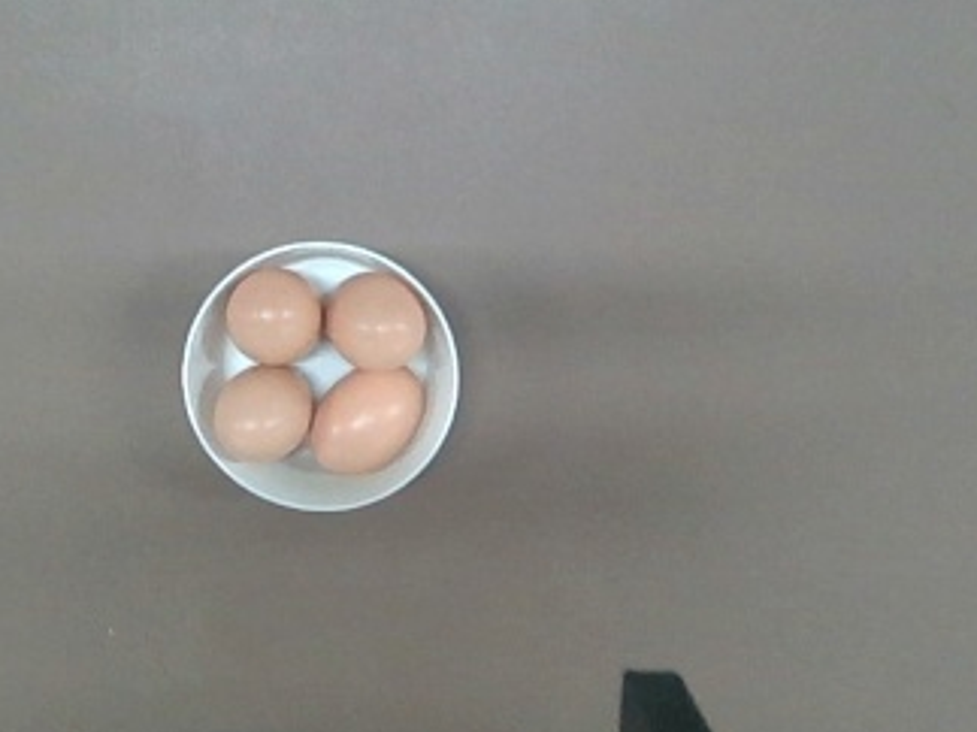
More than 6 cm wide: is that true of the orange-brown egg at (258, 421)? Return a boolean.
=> False
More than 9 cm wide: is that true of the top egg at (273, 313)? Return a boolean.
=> False
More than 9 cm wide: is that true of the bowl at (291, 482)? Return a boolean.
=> True
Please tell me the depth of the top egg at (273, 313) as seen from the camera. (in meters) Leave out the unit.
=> 0.492
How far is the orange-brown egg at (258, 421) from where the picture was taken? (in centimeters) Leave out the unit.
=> 49.7
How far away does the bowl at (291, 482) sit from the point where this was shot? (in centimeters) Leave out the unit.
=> 51.5
